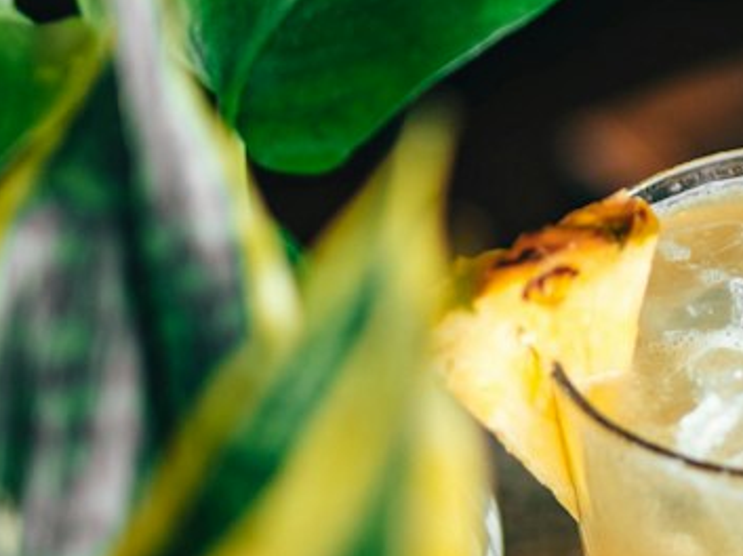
range to the surface at (x=718, y=367): 708mm
the pineapple wedge garnish at (x=546, y=327) z distance from camera: 679mm
the surface at (x=127, y=171) depth: 554mm
farther of the surface at (x=310, y=531) and the surface at (x=661, y=533): the surface at (x=661, y=533)
estimated 3D distance, the pineapple wedge garnish at (x=546, y=327) to the surface at (x=718, y=367): 41mm
